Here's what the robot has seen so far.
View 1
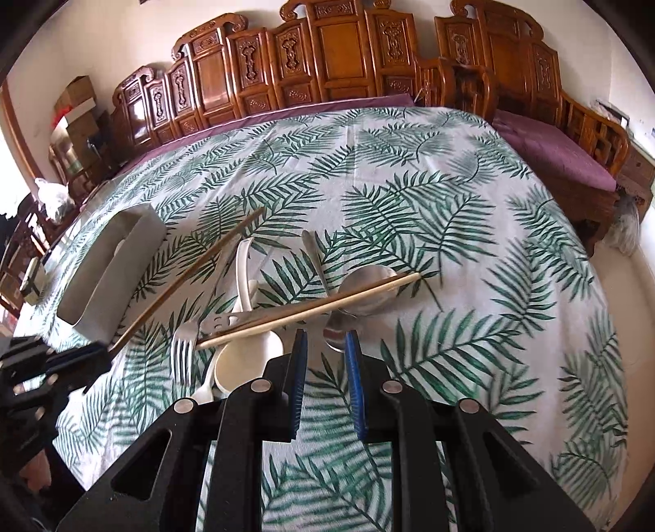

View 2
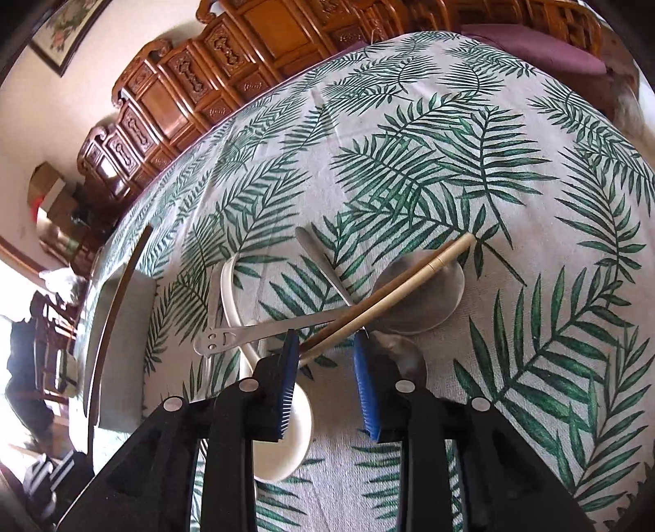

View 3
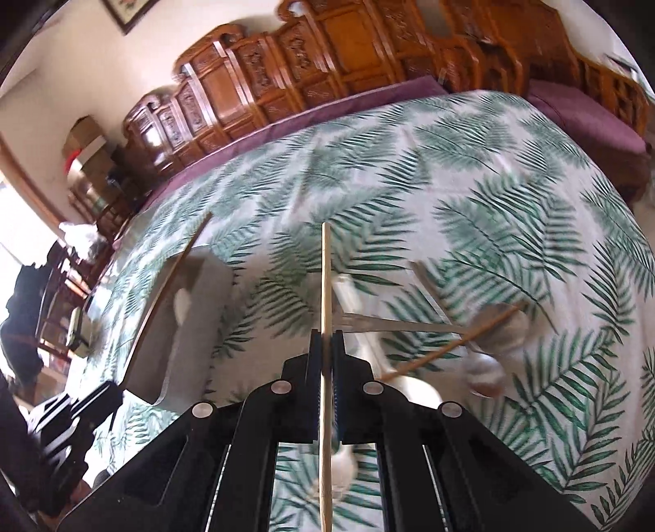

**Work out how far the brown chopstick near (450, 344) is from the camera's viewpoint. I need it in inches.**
6.8 inches.

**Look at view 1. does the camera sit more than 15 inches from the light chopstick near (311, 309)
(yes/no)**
No.

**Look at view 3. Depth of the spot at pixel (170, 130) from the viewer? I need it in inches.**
46.4 inches.

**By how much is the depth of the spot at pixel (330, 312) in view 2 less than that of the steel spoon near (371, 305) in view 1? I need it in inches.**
2.1 inches.

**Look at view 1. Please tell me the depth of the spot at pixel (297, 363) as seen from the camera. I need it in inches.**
3.7 inches.

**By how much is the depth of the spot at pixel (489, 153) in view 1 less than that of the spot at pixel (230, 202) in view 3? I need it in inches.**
5.4 inches.

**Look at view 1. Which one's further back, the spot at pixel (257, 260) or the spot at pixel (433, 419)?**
The spot at pixel (257, 260).

